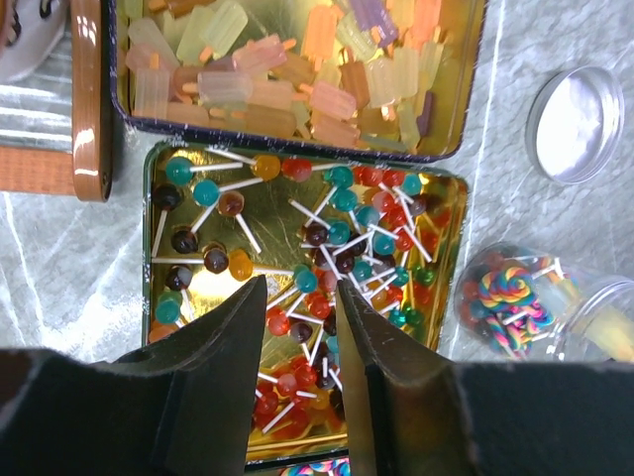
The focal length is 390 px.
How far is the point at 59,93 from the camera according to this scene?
0.19 metres

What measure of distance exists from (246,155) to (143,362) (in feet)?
0.54

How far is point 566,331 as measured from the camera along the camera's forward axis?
0.726ft

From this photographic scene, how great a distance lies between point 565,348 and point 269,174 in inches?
7.82

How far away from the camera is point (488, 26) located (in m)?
0.26

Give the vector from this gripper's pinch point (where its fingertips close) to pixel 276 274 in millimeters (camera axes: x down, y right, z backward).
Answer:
(3, -18, -93)

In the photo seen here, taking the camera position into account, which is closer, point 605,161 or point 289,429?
point 289,429

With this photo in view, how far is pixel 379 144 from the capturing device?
23.7cm

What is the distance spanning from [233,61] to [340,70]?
2.41 inches

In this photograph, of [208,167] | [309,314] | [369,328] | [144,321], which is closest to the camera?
[369,328]

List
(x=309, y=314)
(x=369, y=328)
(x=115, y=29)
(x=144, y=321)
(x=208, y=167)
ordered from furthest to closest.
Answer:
(x=309, y=314) > (x=208, y=167) > (x=144, y=321) > (x=115, y=29) > (x=369, y=328)

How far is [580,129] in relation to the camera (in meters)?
0.30

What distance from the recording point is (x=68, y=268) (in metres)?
0.21

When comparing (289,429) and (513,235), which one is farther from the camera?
(513,235)

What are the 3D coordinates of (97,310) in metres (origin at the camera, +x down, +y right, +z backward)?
(0.040, -0.124, -0.219)

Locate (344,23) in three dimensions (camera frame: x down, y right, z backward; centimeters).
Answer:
(-12.2, 1.6, -21.6)

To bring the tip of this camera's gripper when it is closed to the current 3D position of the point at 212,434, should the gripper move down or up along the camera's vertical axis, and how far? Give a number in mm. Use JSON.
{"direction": "down", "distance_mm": 21}

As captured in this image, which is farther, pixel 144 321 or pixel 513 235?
pixel 513 235

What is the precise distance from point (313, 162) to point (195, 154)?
67mm

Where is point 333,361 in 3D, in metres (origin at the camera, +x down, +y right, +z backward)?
(0.082, 0.012, -0.264)

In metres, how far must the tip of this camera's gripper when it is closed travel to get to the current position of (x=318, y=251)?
0.09

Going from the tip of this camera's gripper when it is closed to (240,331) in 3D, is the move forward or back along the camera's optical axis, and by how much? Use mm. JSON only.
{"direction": "back", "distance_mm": 48}

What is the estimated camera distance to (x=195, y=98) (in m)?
0.20

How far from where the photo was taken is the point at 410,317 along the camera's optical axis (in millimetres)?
270

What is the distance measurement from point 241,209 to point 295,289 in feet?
0.21

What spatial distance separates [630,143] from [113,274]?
1.354 ft

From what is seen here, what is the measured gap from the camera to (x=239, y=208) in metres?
0.22
